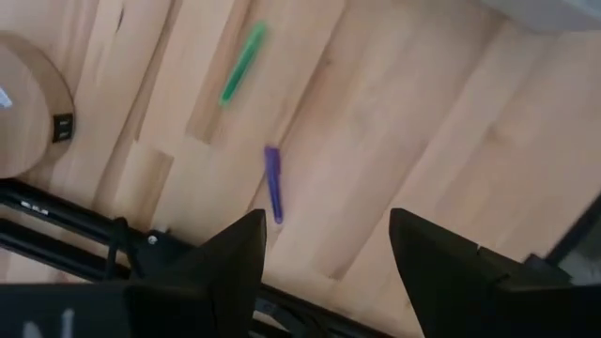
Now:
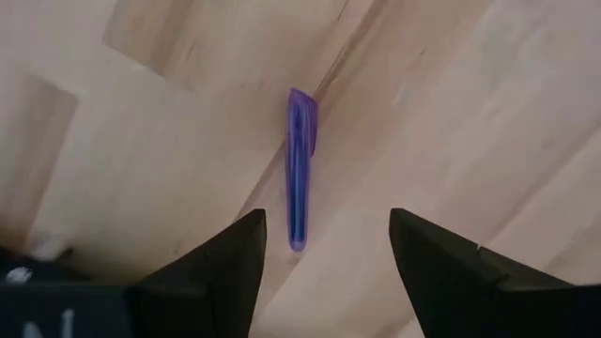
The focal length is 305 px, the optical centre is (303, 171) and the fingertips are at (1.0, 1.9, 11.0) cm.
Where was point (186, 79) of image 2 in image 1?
[219, 144]
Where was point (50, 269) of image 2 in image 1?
[164, 236]
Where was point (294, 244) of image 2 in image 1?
[277, 220]
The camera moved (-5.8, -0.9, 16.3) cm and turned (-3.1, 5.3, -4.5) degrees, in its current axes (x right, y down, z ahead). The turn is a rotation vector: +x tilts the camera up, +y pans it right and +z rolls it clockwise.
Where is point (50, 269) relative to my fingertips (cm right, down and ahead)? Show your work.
Same point in image 1: (164, 236)
Lens distortion: small
Without the rotation = (164, 236) rotated by (3.1, -5.3, 4.5) degrees = (126, 209)
Shift in x = 126 - 50 = 76 px
Pixels from centre = 126 - 303 = -177 px
Depth = (focal length * move right - pixels from centre * move ahead) / shift = (305 * (-5.8) - (-177) * 16.3) / 76 = (-1769 - (-2885.1)) / 76 = 1116.1 / 76 = 14.7 cm
Right of the camera: about -12.4 cm
Down from the camera: about 4.8 cm
From the fingertips = (right, down, depth) - fingertips = (-12.4, 4.8, 14.7) - (1.0, 1.9, 11.0) = (-13.4, 2.9, 3.7) cm
Would the fingertips close on that exact spot? no
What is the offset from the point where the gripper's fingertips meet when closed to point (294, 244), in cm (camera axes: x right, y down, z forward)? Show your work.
Same point in image 1: (277, 220)
Lens distortion: small
Without the rotation = (277, 220) rotated by (3.1, -5.3, 4.5) degrees = (245, 200)
Shift in x = 245 - 294 = -49 px
Pixels from centre = 245 - 303 = -58 px
Depth = (focal length * move right - pixels from centre * move ahead) / shift = (305 * (-5.8) - (-58) * 16.3) / (-49) = (-1769 - (-945.4)) / (-49) = -823.6 / (-49) = 16.8 cm
Right of the camera = (x - centre x) * depth / focal length = (294 - 303) * 16.8 / 305 = -0.5 cm
Down from the camera = (y - centre y) * depth / focal length = (244 - 171) * 16.8 / 305 = 4.0 cm
From the fingertips = (right, down, depth) - fingertips = (-0.5, 4.0, 16.8) - (1.0, 1.9, 11.0) = (-1.5, 2.1, 5.8) cm
Would the fingertips close on that exact spot? no
